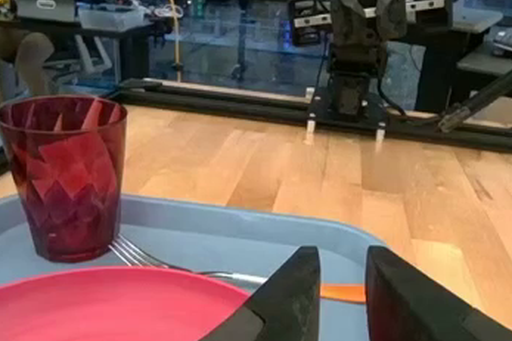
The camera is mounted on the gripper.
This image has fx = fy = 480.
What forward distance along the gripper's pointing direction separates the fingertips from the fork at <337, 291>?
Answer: Around 220 millimetres to go.
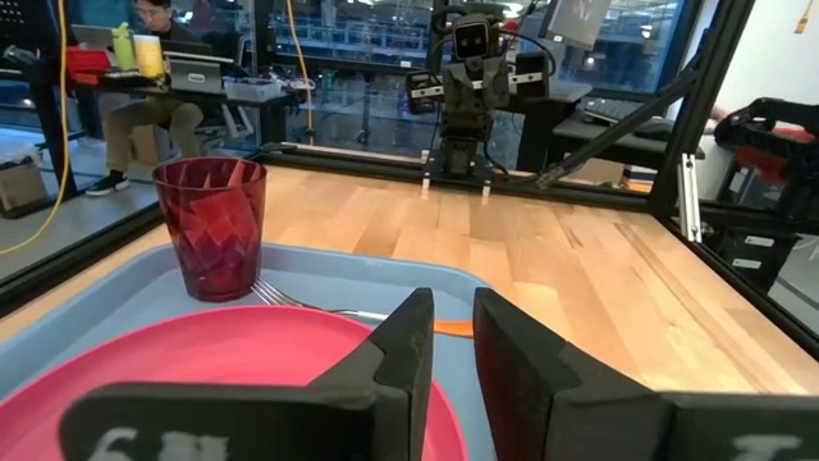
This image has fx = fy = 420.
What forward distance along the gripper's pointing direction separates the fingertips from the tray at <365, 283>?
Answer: Around 285 millimetres to go.
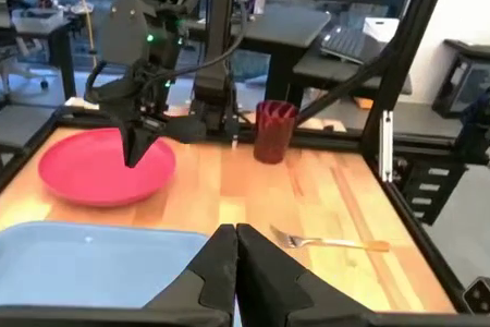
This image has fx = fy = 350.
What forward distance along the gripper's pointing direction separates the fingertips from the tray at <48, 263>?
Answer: Around 317 millimetres to go.
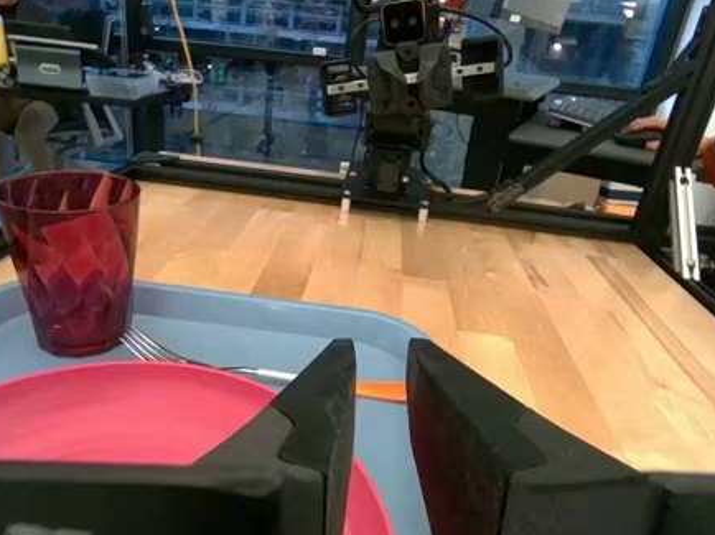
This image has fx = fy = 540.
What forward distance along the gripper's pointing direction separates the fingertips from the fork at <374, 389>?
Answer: Around 220 millimetres to go.
